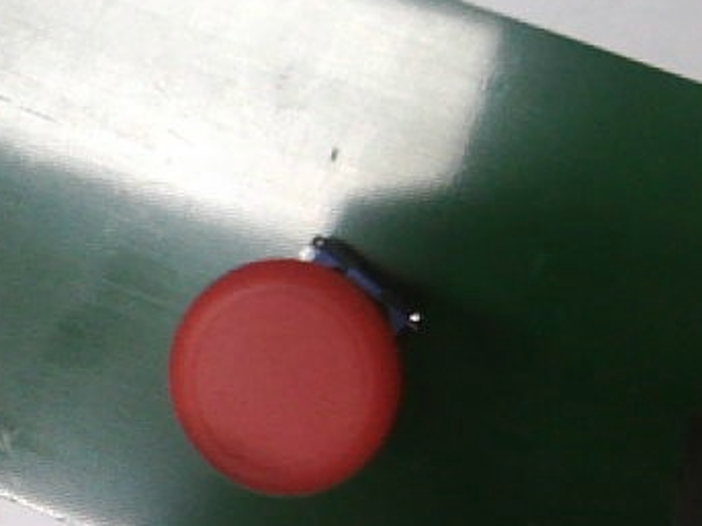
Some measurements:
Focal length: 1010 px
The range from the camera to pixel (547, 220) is 9.1 inches.
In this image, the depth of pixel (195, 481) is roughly 9.4 inches.
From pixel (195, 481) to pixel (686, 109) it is 5.6 inches.
